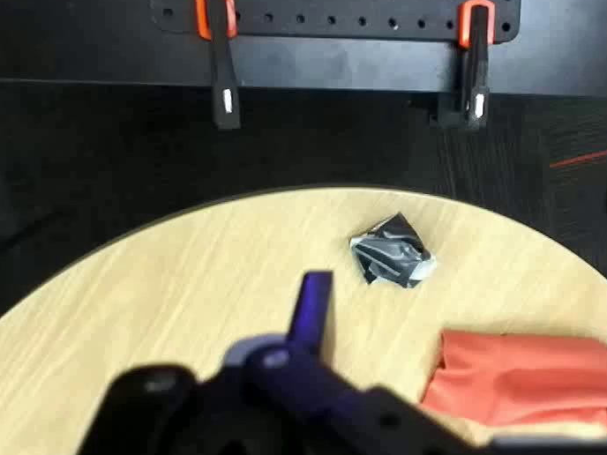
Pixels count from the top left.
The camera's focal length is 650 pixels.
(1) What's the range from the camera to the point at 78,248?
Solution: 132.2cm.
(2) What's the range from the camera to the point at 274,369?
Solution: 11.3cm.
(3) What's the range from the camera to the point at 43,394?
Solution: 61.4cm.
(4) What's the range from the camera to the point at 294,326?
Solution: 13.1cm.
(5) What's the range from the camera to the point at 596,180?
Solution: 140.3cm.
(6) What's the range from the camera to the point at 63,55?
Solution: 58.2cm.
